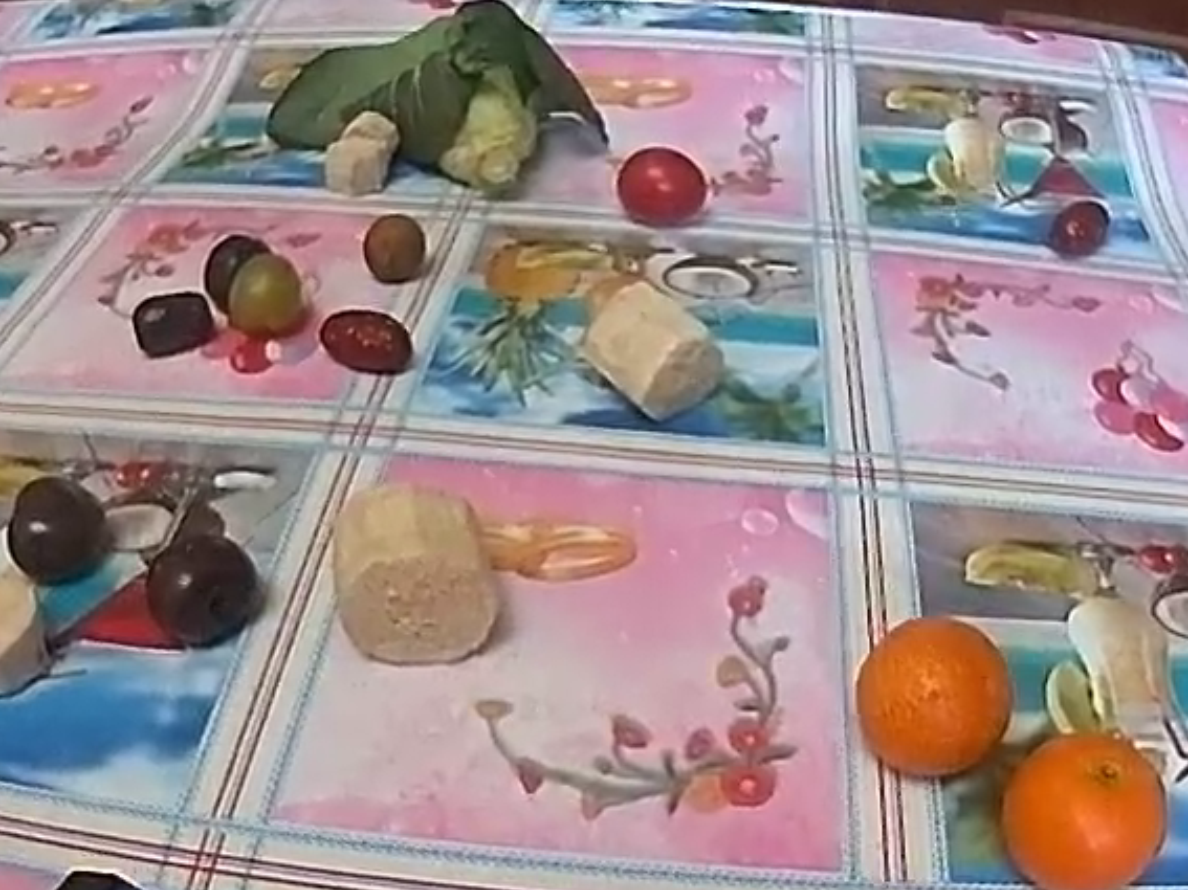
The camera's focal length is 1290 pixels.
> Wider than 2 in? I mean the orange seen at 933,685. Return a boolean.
False
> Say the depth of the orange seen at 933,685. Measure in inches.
10.6 in.
